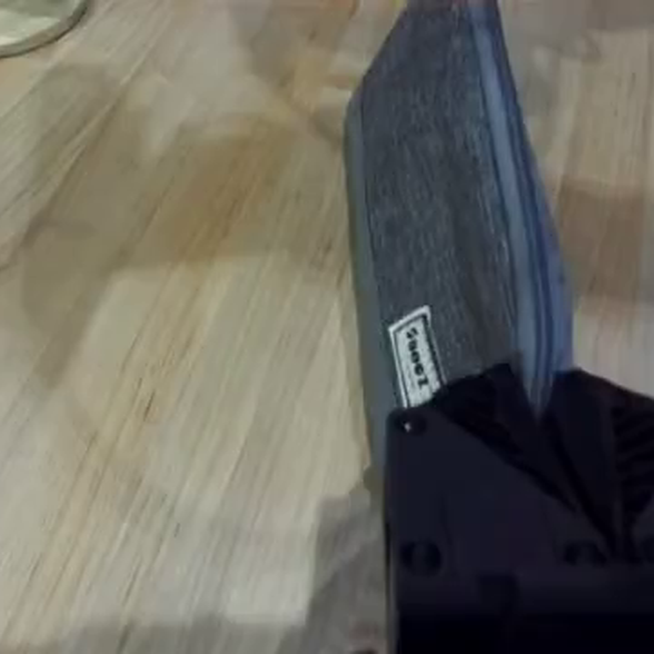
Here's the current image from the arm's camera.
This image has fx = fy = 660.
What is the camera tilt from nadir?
~29 degrees
